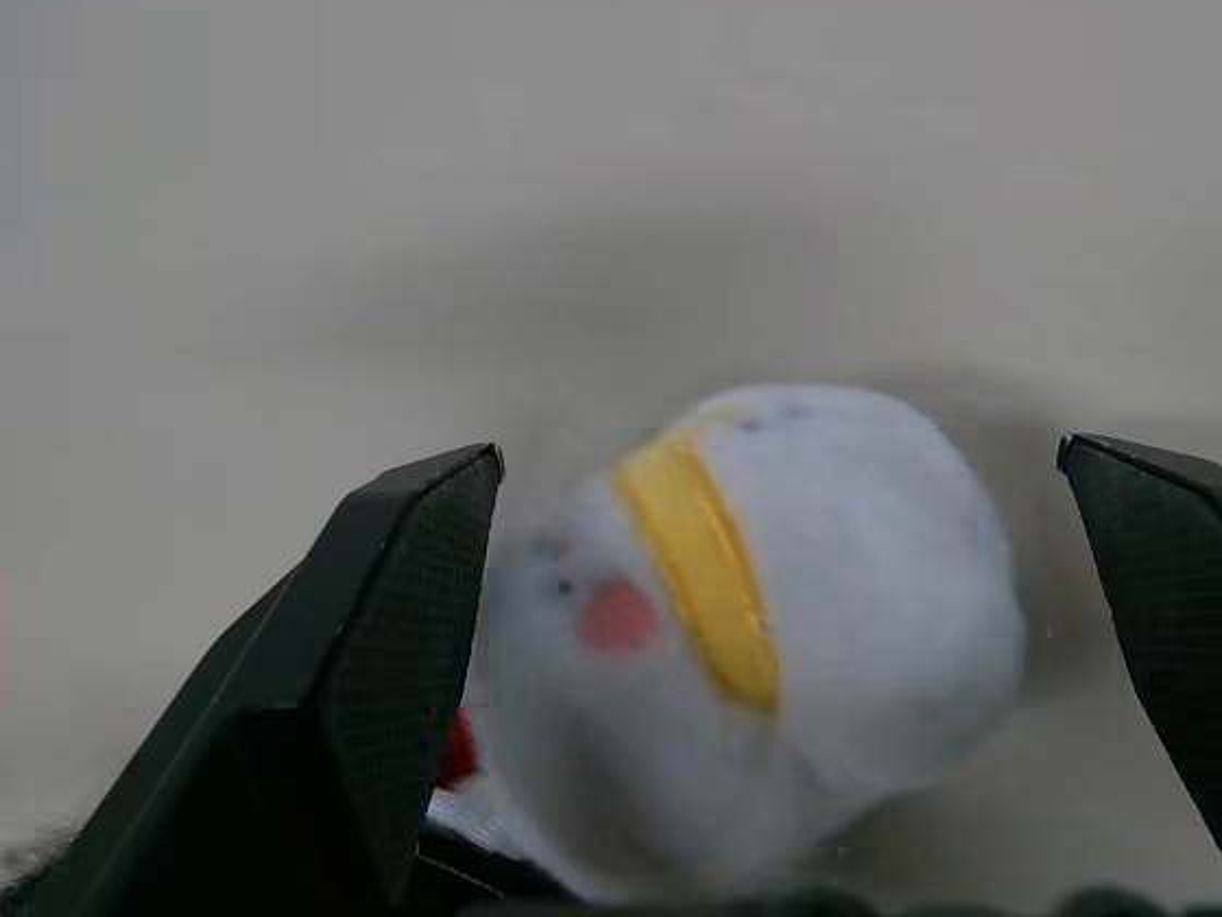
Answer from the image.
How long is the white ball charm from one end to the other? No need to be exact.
6 cm

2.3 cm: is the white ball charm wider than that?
Yes

